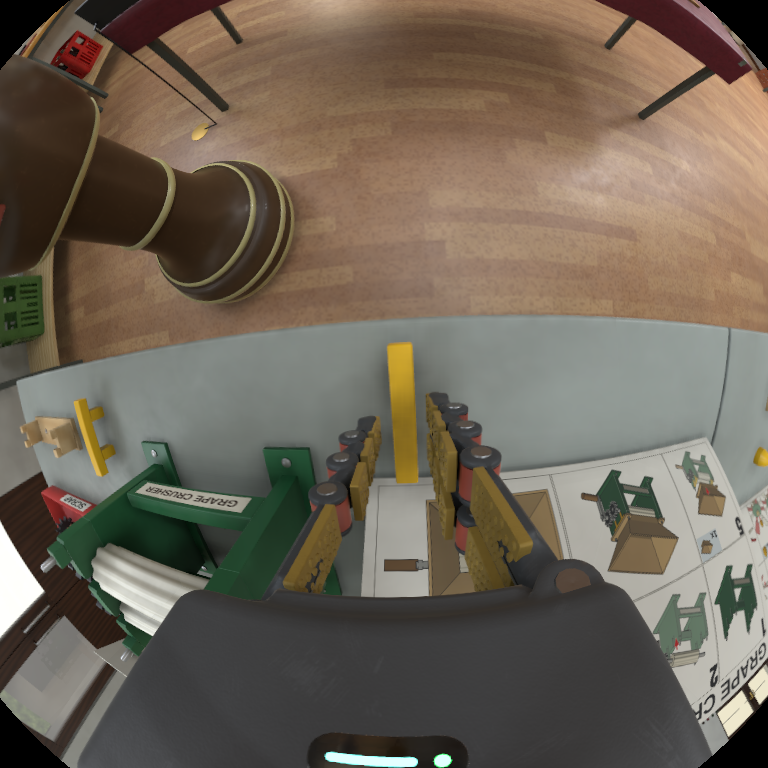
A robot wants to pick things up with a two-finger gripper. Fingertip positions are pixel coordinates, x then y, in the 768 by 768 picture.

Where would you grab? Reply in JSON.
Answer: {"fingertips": [[379, 407], [429, 405]]}

